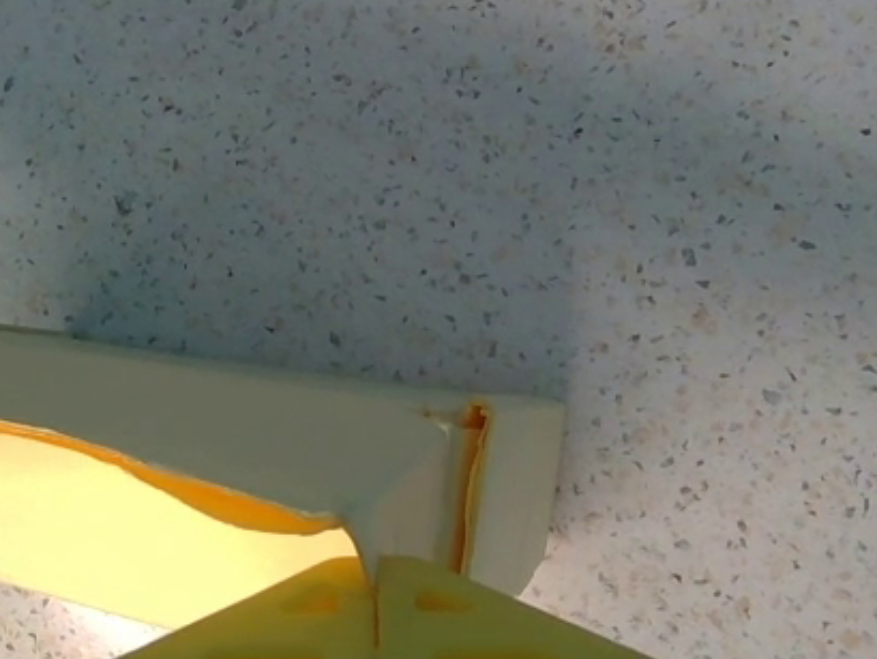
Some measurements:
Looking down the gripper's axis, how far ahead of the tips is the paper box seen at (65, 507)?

About 2.8 centimetres along the axis.

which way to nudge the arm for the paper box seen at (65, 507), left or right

Easy: left.

